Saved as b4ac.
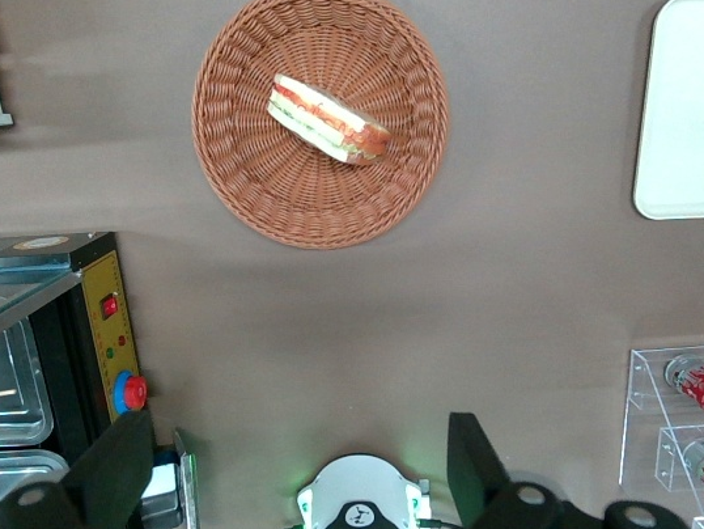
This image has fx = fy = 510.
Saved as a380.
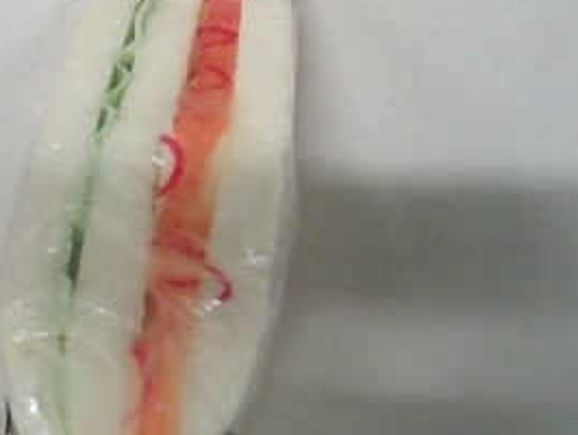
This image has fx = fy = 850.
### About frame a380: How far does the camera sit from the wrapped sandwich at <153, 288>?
0.146 meters

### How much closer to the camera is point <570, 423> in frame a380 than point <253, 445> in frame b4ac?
0.534 meters

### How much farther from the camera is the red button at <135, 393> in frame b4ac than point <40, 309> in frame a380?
0.504 meters

